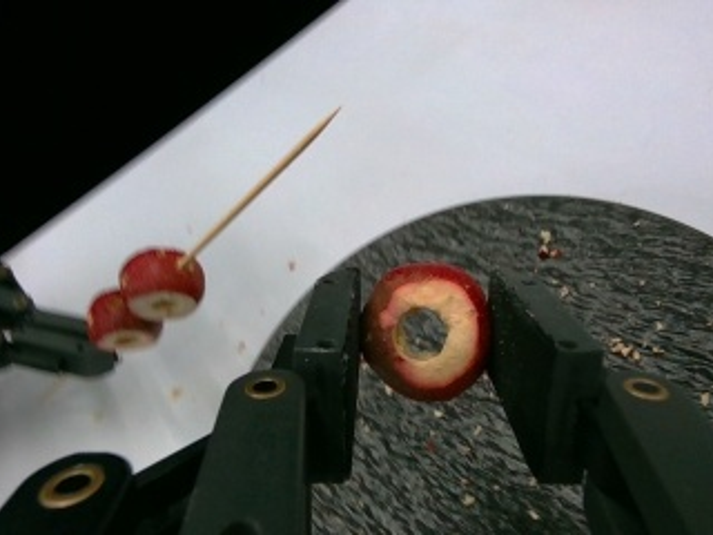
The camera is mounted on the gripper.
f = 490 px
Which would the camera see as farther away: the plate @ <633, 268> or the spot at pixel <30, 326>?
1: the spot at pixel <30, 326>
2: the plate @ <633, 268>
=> 1
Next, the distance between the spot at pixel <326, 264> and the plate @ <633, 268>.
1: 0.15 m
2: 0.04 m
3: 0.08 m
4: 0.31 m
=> 1
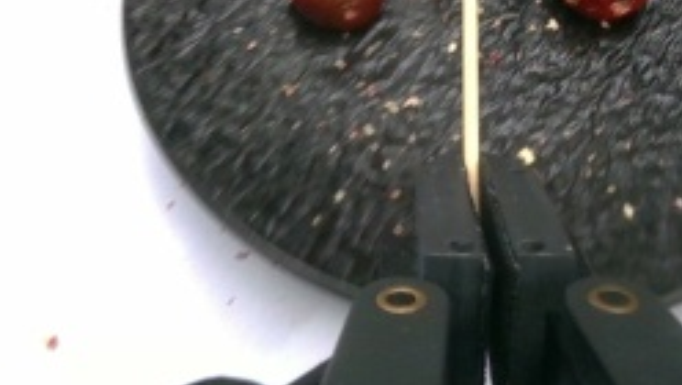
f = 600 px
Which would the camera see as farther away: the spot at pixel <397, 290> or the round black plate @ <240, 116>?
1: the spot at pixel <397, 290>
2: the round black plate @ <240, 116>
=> 2
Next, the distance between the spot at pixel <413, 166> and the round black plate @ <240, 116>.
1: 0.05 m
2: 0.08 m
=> 1
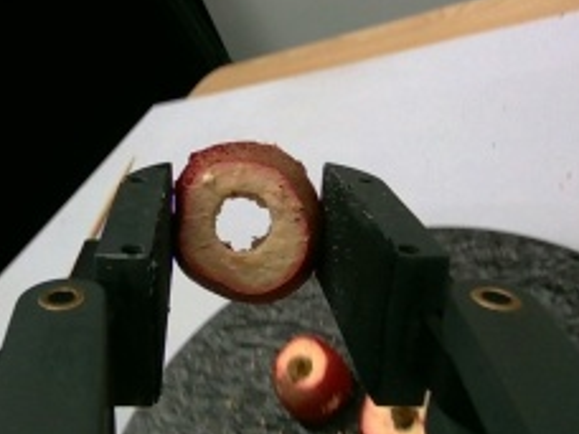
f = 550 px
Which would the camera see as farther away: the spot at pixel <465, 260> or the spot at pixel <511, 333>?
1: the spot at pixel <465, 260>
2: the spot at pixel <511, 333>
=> 1
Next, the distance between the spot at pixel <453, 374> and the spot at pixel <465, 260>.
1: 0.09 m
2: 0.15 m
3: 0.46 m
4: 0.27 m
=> 2
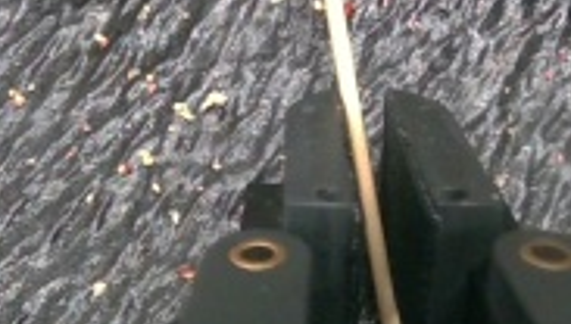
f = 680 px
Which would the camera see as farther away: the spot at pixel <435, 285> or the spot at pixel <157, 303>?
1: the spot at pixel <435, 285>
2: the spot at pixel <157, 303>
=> 2
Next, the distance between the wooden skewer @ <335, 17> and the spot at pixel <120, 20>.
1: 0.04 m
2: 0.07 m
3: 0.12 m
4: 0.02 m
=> 1
